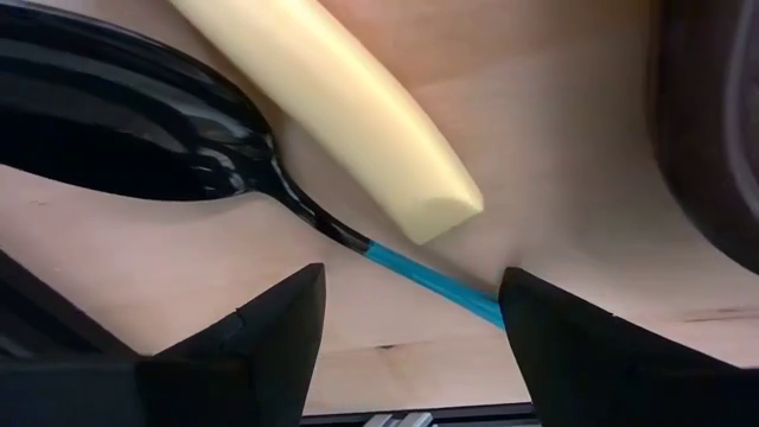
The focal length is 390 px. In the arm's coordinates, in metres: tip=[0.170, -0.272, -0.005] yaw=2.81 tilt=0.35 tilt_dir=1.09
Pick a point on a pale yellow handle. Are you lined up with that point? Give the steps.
Pale yellow handle: at (286, 42)
Spot straight below the gripper: (417, 283)
Gap right in the image ≈ -0.026 m
Gap up in the image ≈ 0.066 m
Image right, in the arm's axes = (cos(yaw), sin(yaw)) = (cos(2.81), sin(2.81)) = (-0.946, 0.326)
Image up, in the arm's axes = (-sin(yaw), cos(yaw)) = (-0.326, -0.946)
Move = gap right × image right + gap up × image up = -0.026 × (-0.946, 0.326) + 0.066 × (-0.326, -0.946) = (0.003, -0.071) m
New position = tip + move = (0.170, -0.272) + (0.003, -0.071) = (0.173, -0.343) m
Length of the move = √(0.003² + (-0.071)²) = 0.071 m
Lined up (within 0.02 m)? 0.071 ≥ 0.02, so no
